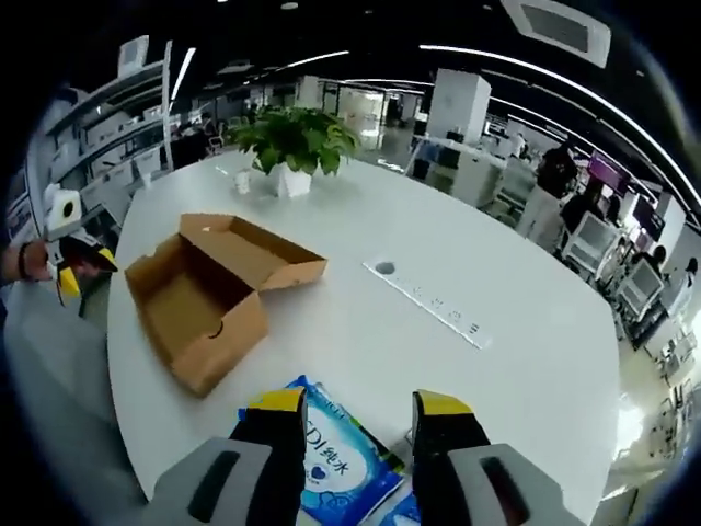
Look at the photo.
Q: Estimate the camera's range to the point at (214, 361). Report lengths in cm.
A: 24.4 cm
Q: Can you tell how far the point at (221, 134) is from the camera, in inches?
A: 147.9 in
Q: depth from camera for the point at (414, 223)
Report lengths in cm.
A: 64.3 cm
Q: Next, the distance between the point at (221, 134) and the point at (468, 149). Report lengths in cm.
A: 502.5 cm
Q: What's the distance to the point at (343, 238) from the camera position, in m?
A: 0.546 m
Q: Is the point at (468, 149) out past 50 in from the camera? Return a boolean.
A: True
